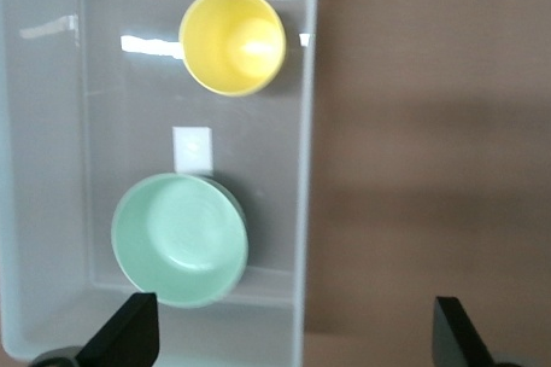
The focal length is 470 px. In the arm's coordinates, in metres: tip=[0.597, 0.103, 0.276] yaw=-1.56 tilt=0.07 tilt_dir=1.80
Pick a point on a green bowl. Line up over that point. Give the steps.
Green bowl: pixel (180, 242)
Going straight down, the gripper lands at: (334, 182)
Gap right in the image ≈ -0.151 m
Gap up in the image ≈ -0.057 m
Image right, in the arm's axes = (cos(yaw), sin(yaw)) = (cos(-1.56), sin(-1.56)) = (0.011, -1.000)
Image up, in the arm's axes = (-sin(yaw), cos(yaw)) = (1.000, 0.011)
Move = gap right × image right + gap up × image up = -0.151 × (0.011, -1.000) + (-0.057) × (1.000, 0.011) = (-0.059, 0.150) m
New position = tip + move = (0.597, 0.103) + (-0.059, 0.150) = (0.538, 0.253) m
Length of the move = √((-0.059)² + 0.150²) = 0.161 m
Lined up already (within 0.02 m)? 0.161 ≥ 0.02, so no
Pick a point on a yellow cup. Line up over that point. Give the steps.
Yellow cup: pixel (230, 34)
Going straight down, the gripper lands at: (334, 182)
Gap right in the image ≈ -0.090 m
Gap up in the image ≈ 0.136 m
Image right, in the arm's axes = (cos(yaw), sin(yaw)) = (cos(-1.56), sin(-1.56)) = (0.011, -1.000)
Image up, in the arm's axes = (-sin(yaw), cos(yaw)) = (1.000, 0.011)
Move = gap right × image right + gap up × image up = -0.090 × (0.011, -1.000) + 0.136 × (1.000, 0.011) = (0.135, 0.091) m
New position = tip + move = (0.597, 0.103) + (0.135, 0.091) = (0.732, 0.194) m
Length of the move = √(0.135² + 0.091²) = 0.163 m
Lined up already (within 0.02 m)? 0.163 ≥ 0.02, so no
